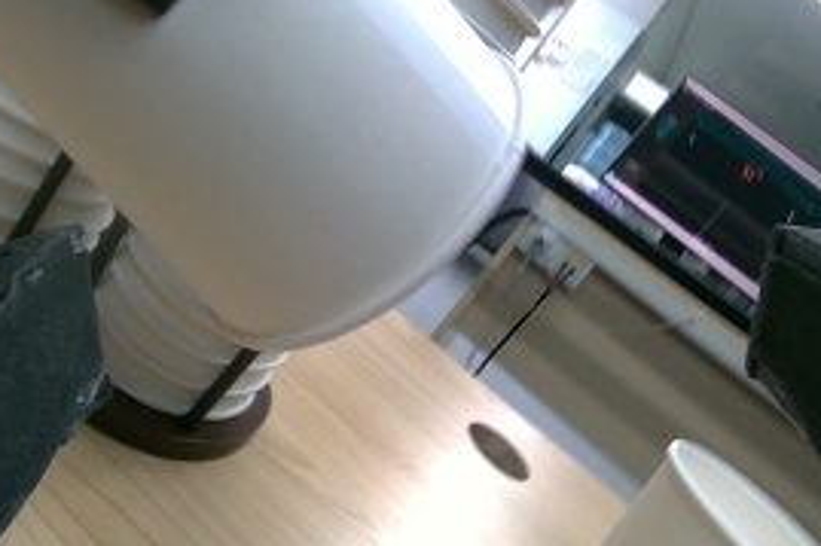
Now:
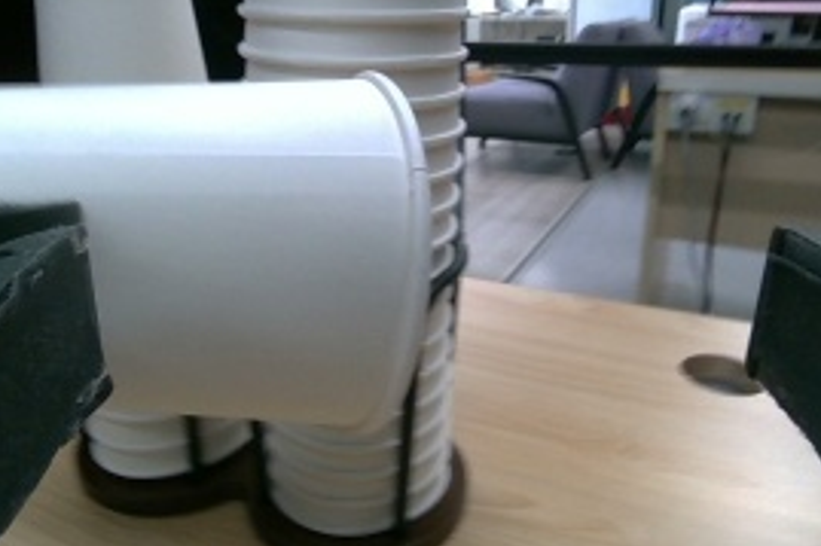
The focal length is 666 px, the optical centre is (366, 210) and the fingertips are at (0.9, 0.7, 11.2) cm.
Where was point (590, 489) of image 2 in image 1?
[361, 480]
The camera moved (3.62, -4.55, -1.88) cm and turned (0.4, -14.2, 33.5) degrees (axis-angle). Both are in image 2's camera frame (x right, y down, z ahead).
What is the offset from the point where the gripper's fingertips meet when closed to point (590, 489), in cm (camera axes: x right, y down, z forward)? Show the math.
Same point in image 1: (361, 480)
Lens distortion: small
Without the rotation = (361, 480) rotated by (-0.4, 14.2, -33.5) degrees = (683, 407)
Parallax in x = 683 − 590 = 93 px
Pixels from centre = 683 − 366 = 317 px
Depth = (focal length × move right − pixels from centre × move ahead) / parallax = (666 × 3.62 − 317 × (-1.88)) / 93 = (2410.92 − (-595.96)) / 93 = 3006.88 / 93 = 32.3 cm
Right of the camera ≈ 11.0 cm
Down from the camera ≈ 13.7 cm
From the fingertips = (right, down, depth) − fingertips = (11.0, 13.7, 32.3) − (0.9, 0.7, 11.2) = (10.1, 13.0, 21.1) cm
Between the fingers? no
